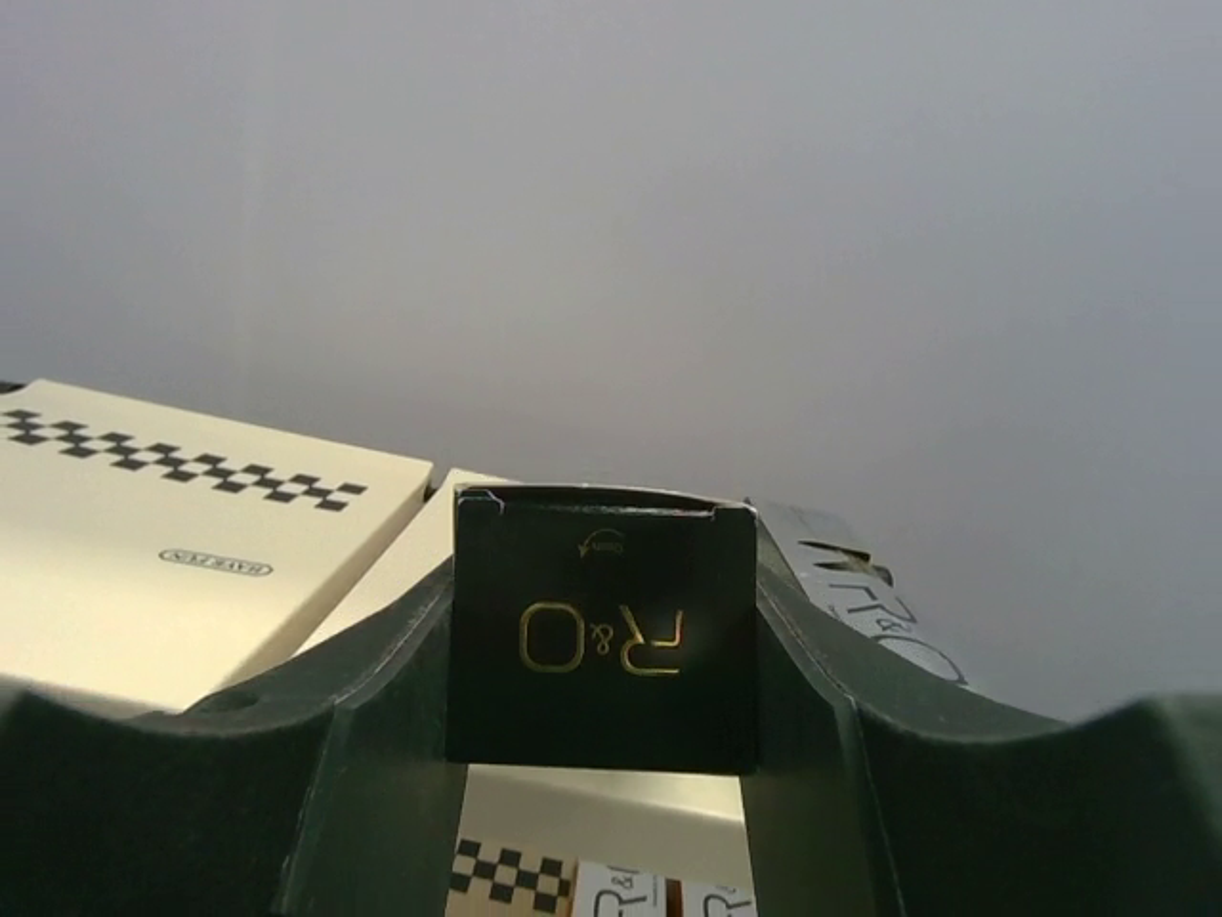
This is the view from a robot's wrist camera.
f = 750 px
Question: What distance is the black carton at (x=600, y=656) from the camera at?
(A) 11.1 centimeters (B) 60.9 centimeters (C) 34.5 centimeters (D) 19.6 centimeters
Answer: A

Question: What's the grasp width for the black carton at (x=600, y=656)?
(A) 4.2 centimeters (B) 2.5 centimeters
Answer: A

